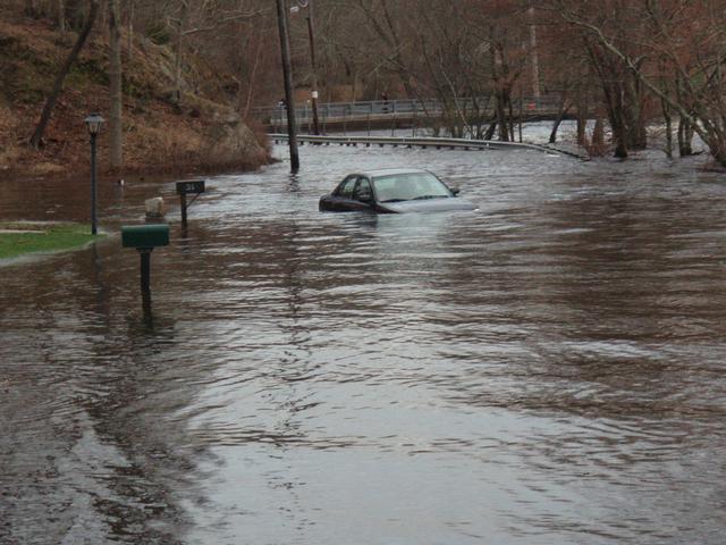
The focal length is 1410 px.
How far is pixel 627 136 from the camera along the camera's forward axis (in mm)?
58781

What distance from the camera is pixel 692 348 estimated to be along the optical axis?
13031 millimetres

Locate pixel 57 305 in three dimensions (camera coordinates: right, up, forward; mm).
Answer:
(-3883, -425, 17859)

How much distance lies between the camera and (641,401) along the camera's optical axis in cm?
1084

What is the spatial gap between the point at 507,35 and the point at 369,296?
192 ft

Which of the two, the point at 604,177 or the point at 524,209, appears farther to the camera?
the point at 604,177

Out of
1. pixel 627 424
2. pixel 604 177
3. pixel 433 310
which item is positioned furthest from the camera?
pixel 604 177

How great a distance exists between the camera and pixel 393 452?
377 inches

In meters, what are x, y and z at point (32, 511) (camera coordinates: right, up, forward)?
(-1.97, -1.42, 8.37)

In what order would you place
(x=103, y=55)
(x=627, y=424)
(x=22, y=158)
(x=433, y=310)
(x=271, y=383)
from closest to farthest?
1. (x=627, y=424)
2. (x=271, y=383)
3. (x=433, y=310)
4. (x=22, y=158)
5. (x=103, y=55)

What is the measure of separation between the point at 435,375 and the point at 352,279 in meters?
7.52

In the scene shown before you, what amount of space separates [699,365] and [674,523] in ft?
15.4

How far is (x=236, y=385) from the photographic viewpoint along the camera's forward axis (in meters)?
12.1

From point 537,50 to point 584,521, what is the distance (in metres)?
58.2

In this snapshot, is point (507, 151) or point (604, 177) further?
point (507, 151)

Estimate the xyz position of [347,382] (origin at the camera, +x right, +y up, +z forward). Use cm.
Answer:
(-13, -94, 1212)

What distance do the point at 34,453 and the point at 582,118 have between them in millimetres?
62405

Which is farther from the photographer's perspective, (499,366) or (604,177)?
(604,177)

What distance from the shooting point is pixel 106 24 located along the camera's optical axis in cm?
7106

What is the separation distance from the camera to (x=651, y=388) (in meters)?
11.3

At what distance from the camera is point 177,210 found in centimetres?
3691

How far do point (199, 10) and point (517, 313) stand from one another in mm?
56899

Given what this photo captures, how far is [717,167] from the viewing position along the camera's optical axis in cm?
4494
